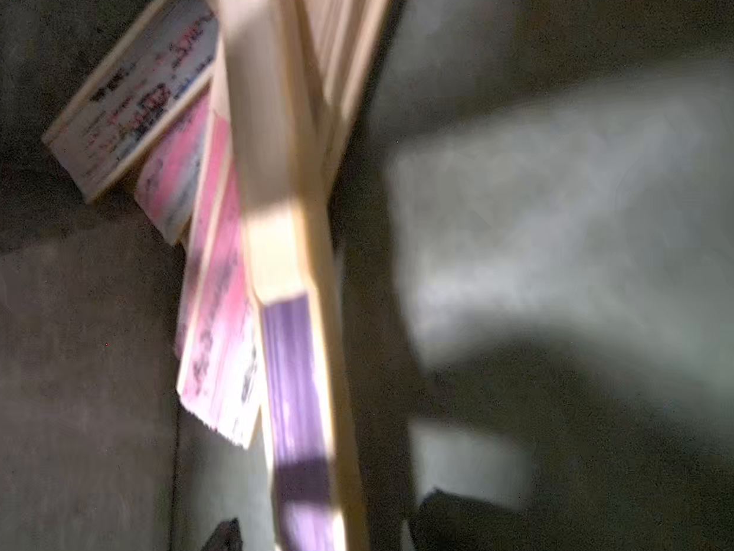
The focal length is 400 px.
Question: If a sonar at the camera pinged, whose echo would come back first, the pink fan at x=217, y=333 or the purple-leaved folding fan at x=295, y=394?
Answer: the purple-leaved folding fan

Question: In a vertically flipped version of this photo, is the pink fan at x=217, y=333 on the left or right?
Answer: left

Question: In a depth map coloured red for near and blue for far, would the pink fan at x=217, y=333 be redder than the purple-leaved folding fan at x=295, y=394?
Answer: no

